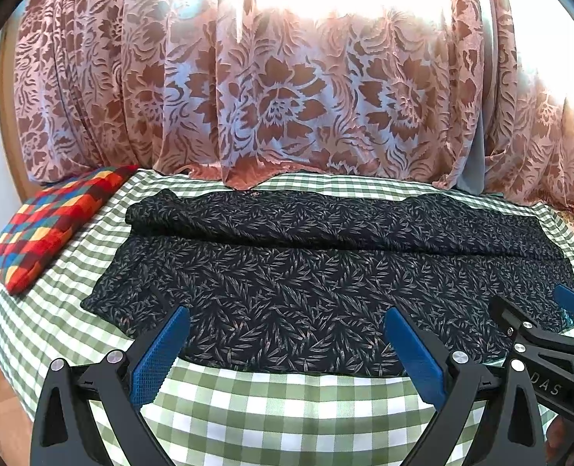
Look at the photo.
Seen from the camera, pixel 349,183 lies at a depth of 446 mm.
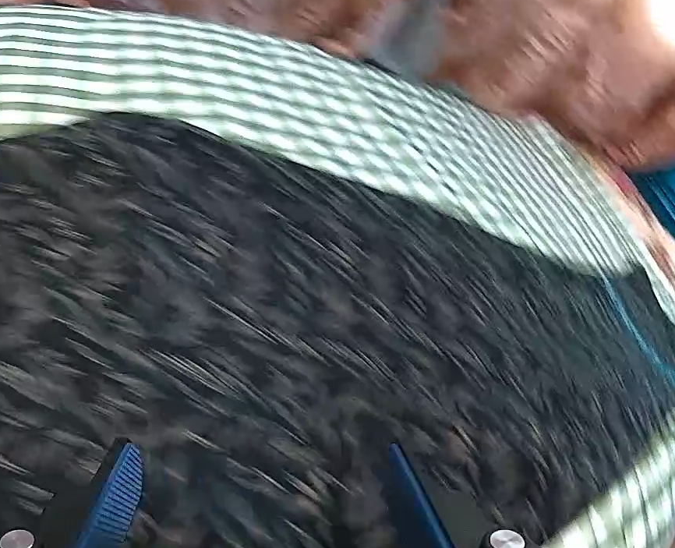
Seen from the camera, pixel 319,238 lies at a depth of 226 mm.
